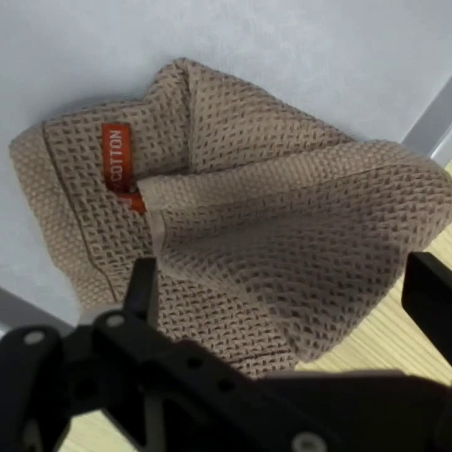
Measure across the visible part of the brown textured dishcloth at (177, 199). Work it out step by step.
Actual size: about 16.3 cm
Edges: (21, 135), (390, 287)
Size in the image = sqrt((390 - 21)^2 + (287 - 135)^2) = 399 px
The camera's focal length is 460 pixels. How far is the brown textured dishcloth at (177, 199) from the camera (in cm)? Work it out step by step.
Distance = focal length * actual size / size in the image = 460 * 16.3 / 399 = 18.8 cm
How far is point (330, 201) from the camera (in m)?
0.192
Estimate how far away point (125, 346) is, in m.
0.101
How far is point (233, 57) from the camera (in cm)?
22.2
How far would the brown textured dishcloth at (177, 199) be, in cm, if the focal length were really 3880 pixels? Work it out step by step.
Distance = focal length * actual size / size in the image = 3880 * 16.3 / 399 = 158.5 cm
